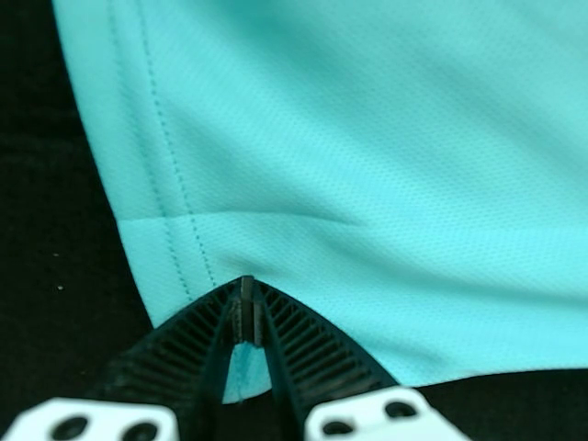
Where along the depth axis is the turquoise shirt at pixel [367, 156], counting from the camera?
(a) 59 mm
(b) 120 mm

(b) 120 mm

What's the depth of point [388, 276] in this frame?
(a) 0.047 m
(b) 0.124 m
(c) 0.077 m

(b) 0.124 m

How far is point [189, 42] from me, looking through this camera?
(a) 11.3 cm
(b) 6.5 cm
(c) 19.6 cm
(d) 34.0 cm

(a) 11.3 cm

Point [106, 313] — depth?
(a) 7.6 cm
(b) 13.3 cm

(b) 13.3 cm

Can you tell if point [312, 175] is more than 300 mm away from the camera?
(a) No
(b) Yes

(a) No

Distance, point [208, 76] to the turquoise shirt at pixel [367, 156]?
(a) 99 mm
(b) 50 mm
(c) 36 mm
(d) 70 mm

(b) 50 mm

